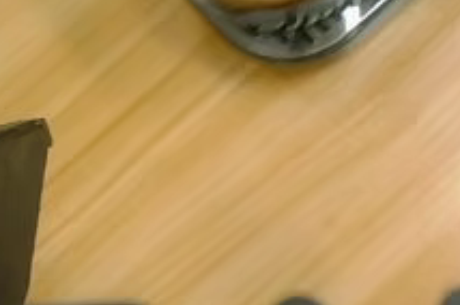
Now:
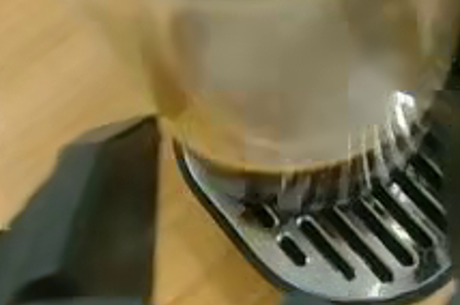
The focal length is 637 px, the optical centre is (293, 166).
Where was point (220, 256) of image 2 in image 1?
[202, 37]
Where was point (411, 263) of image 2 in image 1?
[326, 26]
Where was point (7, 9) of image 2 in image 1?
out of view
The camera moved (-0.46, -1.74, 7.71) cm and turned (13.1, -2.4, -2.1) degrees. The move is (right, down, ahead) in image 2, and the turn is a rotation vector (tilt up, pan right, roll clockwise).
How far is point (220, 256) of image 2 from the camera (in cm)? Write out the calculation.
In image 1: (202, 37)
Lens distortion: small
With the camera's turn undone = (202, 37) rotated by (-13.1, 2.4, 2.1) degrees = (233, 182)
Shift in y = 182 - 256 = -74 px
Pixels from centre = 182 - 166 = 16 px
Depth = (focal length * move down - pixels from centre * move ahead) / shift = (637 * (-1.74) - 16 * 7.71) / (-74) = (-1108.38 - 123.36) / (-74) = -1231.74 / (-74) = 16.6 cm
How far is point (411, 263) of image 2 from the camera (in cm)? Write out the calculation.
In image 1: (326, 26)
Lens distortion: small
With the camera's turn undone = (326, 26) rotated by (-13.1, 2.4, 2.1) degrees = (354, 175)
Shift in y = 175 - 263 = -88 px
Pixels from centre = 175 - 166 = 9 px
Depth = (focal length * move down - pixels from centre * move ahead) / shift = (637 * (-1.74) - 9 * 7.71) / (-88) = (-1108.38 - 69.39) / (-88) = -1177.77 / (-88) = 13.4 cm
